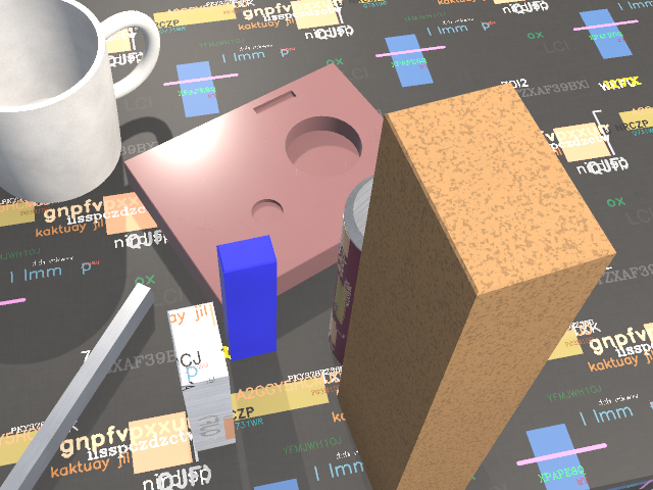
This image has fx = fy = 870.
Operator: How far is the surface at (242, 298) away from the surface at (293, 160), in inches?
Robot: 6.0
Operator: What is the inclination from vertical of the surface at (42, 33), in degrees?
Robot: 2
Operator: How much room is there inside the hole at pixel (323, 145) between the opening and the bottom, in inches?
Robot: 0.6
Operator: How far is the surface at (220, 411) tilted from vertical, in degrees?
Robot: 0
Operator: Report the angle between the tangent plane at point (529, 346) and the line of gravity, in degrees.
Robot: 0
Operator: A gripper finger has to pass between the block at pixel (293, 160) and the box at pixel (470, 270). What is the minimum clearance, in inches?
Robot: 2.9
